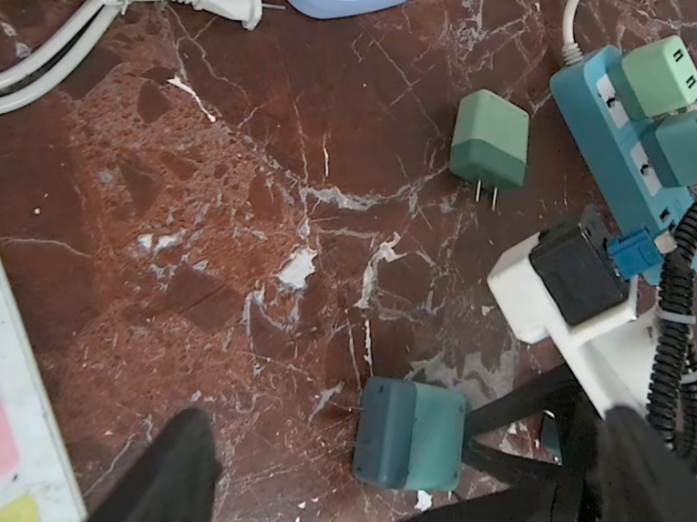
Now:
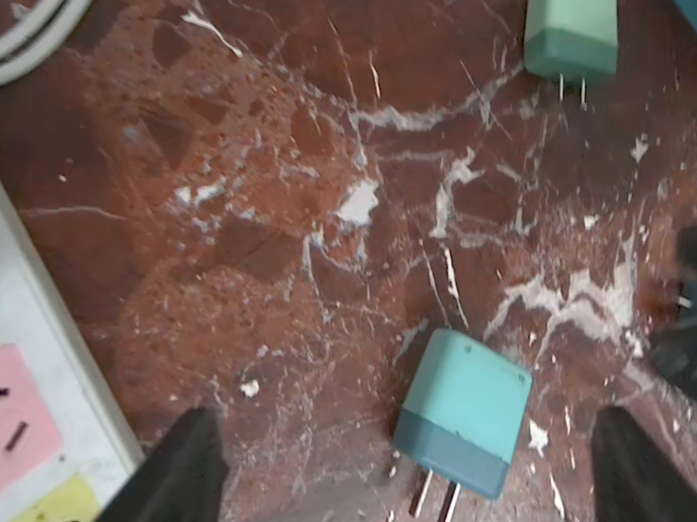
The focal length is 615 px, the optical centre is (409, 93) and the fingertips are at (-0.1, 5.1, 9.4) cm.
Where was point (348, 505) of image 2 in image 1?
out of view
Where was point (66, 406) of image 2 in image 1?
[25, 428]
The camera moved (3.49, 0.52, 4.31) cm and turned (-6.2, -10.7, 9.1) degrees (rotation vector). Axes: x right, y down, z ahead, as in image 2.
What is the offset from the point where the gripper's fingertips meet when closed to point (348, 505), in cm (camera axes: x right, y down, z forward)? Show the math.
Same point in image 1: out of view, so can't triangulate
Estimated depth ≈ 23.6 cm
Right of the camera ≈ -2.3 cm
Down from the camera ≈ 14.8 cm
From the fingertips = (right, down, depth) - fingertips = (-2.3, 14.8, 23.6) - (-0.1, 5.1, 9.4) = (-2.2, 9.7, 14.2) cm
Is that point where the fingertips would close? no
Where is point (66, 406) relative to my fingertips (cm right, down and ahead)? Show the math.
Same point in image 1: (25, 428)
Lens distortion: small
Without the rotation = (25, 428) rotated by (6.2, 10.7, -9.1) degrees = (227, 364)
Parallax in x = 227 - 66 = 161 px
Pixels from centre = 227 - 409 = -182 px
Depth = (focal length · move right - pixels from centre · move ahead) / parallax = (615 · 3.49 - (-182) · 4.31) / 161 = (2146.35 - (-784.42)) / 161 = 2930.77 / 161 = 18.2 cm
Right of the camera ≈ -10.2 cm
Down from the camera ≈ 8.7 cm
From the fingertips = (right, down, depth) - fingertips = (-10.2, 8.7, 18.2) - (-0.1, 5.1, 9.4) = (-10.1, 3.6, 8.8) cm
Is that point where the fingertips would close? no
